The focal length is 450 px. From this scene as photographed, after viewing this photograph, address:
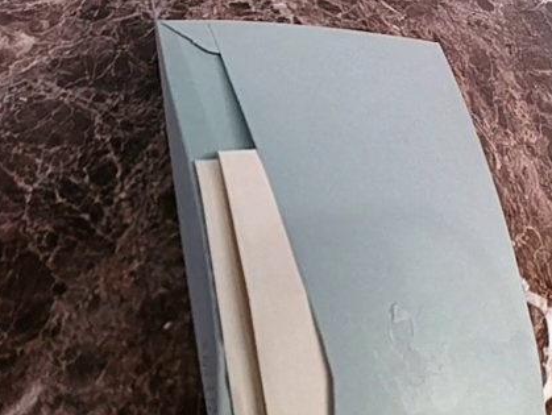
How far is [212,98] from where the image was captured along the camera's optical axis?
0.13 meters

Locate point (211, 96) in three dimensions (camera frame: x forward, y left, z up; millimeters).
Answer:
(132, 19, 33)

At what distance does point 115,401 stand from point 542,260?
16.0 cm

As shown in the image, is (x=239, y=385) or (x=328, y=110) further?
(x=328, y=110)

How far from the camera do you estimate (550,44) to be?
0.791 ft

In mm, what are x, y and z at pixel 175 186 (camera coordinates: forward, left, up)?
(119, 27, 6)

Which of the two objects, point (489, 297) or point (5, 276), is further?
point (489, 297)

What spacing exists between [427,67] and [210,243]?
12.3cm

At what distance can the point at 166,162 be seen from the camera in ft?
0.40

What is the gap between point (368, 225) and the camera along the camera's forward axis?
0.432 feet

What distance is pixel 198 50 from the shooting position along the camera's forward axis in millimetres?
137

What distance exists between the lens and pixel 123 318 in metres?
0.10

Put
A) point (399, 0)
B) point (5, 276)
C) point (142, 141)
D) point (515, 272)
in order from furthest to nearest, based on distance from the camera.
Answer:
point (399, 0), point (515, 272), point (142, 141), point (5, 276)

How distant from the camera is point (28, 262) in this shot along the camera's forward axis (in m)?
0.10

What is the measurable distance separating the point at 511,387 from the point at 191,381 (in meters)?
0.10

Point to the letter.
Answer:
[260,307]

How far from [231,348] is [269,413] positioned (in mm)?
18

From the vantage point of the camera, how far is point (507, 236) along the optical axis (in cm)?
15.1
